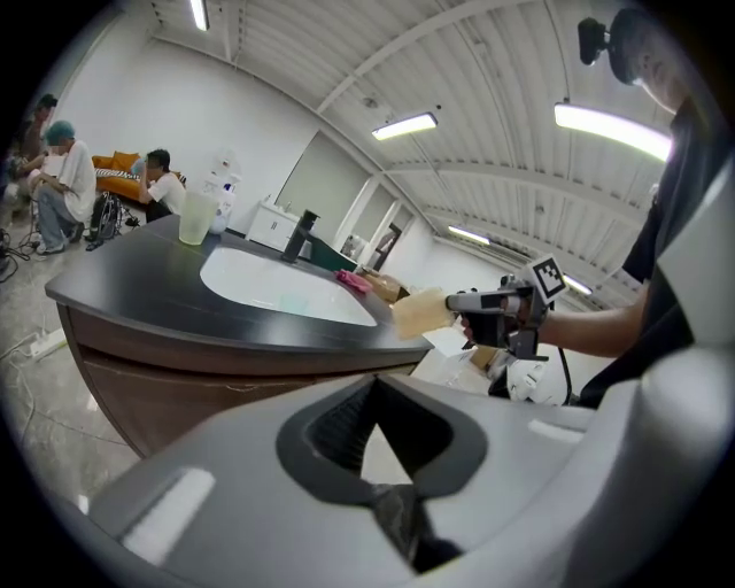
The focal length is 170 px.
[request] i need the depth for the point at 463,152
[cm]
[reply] about 193 cm
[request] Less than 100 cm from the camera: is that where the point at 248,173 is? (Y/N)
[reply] N
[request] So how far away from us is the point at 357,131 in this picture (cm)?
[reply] about 269 cm
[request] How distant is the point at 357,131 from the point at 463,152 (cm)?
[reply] about 210 cm
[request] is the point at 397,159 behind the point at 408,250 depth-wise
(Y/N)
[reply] N
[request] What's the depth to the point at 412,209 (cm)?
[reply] about 469 cm
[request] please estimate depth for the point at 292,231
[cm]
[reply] about 283 cm
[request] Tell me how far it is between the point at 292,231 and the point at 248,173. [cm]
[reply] about 133 cm
